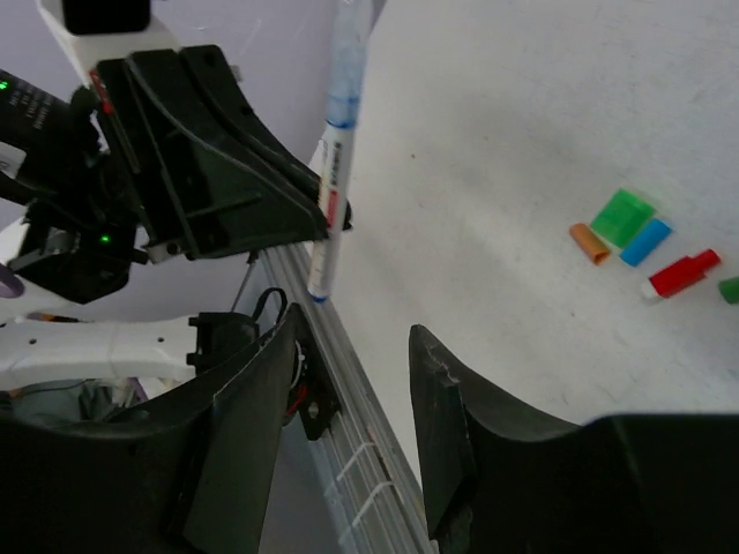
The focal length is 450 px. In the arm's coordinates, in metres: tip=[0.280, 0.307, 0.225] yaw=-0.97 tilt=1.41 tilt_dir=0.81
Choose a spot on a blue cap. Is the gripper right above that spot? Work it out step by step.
Blue cap: pixel (658, 230)
Going straight down, the gripper lands at: (645, 399)
Gap right in the image ≈ 0.035 m
Gap up in the image ≈ 0.094 m
Image right, in the arm's axes = (cos(yaw), sin(yaw)) = (cos(-0.97), sin(-0.97)) = (0.565, -0.825)
Image up, in the arm's axes = (-sin(yaw), cos(yaw)) = (0.825, 0.565)
Move = gap right · image right + gap up · image up = 0.035 · (0.565, -0.825) + 0.094 · (0.825, 0.565) = (0.097, 0.024) m
New position = tip + move = (0.280, 0.307) + (0.097, 0.024) = (0.377, 0.331) m
Length of the move = √(0.097² + 0.024²) = 0.100 m
Lined up (within 0.02 m)? 0.100 ≥ 0.02, so no
